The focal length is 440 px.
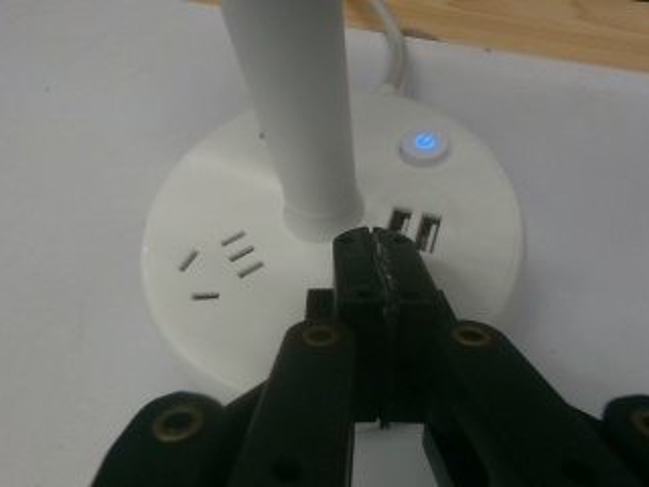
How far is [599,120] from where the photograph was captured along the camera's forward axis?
0.183 m

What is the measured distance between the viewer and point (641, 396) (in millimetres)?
60

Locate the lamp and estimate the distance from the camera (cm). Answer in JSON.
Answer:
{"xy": [333, 203], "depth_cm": 11.5}

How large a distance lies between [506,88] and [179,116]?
153 millimetres

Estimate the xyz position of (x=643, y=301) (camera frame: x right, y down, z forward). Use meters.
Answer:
(0.102, 0.019, 0.140)

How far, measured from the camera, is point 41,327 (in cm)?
15.6

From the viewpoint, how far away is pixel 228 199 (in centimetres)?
14.0

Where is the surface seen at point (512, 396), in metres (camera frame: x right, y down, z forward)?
(0.025, 0.020, 0.058)

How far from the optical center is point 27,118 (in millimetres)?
225

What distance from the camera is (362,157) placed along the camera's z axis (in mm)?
143

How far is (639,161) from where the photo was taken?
170 mm

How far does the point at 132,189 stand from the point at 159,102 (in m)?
0.057

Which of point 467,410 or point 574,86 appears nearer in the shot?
point 467,410

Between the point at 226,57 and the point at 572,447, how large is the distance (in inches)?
9.31

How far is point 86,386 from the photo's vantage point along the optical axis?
143 mm

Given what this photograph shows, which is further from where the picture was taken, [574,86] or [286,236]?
[574,86]

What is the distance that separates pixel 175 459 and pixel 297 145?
0.070 meters

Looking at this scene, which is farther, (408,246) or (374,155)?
(374,155)
